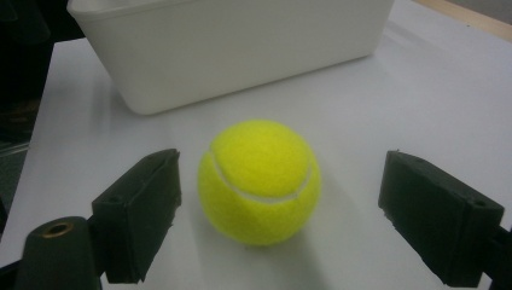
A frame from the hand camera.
the tennis ball at (259, 174) real width = 6.1 cm
shallower of the tennis ball at (259, 174) and the white bin at (185, 51) = the tennis ball
